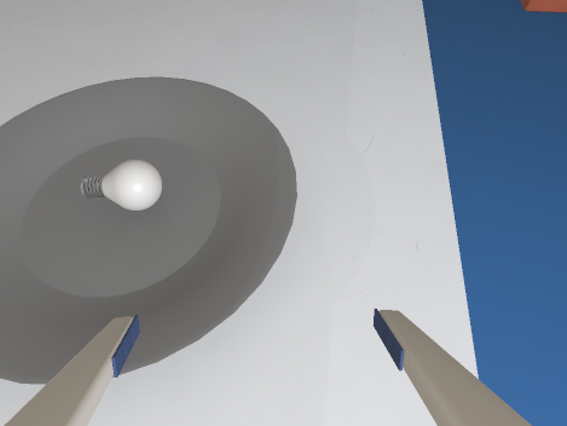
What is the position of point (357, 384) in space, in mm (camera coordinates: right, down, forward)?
(34, 81, 176)

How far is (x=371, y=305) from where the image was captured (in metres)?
0.199

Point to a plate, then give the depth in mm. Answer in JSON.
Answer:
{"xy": [97, 260], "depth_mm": 204}

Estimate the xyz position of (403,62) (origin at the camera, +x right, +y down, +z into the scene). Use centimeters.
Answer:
(10.7, -13.6, 33.7)

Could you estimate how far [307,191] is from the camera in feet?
0.803

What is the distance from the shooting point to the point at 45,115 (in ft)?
0.838

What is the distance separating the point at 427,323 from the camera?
0.639 ft

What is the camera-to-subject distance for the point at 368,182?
0.251 m

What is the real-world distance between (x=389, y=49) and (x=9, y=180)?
13.31 inches

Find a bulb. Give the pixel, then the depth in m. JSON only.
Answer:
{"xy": [126, 185], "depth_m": 0.202}

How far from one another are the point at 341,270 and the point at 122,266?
4.98 inches

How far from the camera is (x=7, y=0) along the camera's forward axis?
0.413 meters

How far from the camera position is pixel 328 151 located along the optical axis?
0.268 meters

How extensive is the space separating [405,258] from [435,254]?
1.8 centimetres

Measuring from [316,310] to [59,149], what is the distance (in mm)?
215

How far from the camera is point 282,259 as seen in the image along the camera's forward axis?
0.701ft
